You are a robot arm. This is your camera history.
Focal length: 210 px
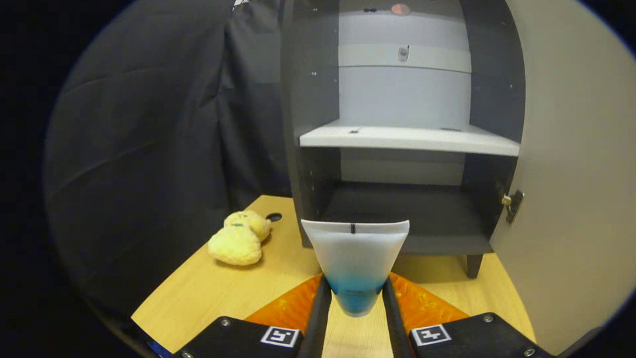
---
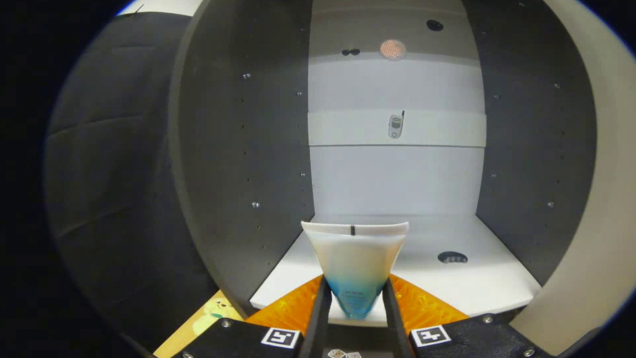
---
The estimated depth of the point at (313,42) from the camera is 34.7 centimeters.
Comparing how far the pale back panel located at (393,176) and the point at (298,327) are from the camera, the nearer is the point at (298,327).
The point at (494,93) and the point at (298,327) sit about 42.4 centimeters from each other.
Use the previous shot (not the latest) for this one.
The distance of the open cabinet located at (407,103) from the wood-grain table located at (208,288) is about 66.2 centimeters.
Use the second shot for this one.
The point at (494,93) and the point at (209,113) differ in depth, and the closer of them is the point at (209,113).
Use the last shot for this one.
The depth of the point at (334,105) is 37.2 centimeters.
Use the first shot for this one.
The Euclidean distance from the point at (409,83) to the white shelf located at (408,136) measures 26.6 centimeters.
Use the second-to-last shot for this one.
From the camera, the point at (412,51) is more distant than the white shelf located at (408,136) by 12.4 centimeters.
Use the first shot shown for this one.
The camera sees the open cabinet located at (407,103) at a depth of 42.8 centimeters.
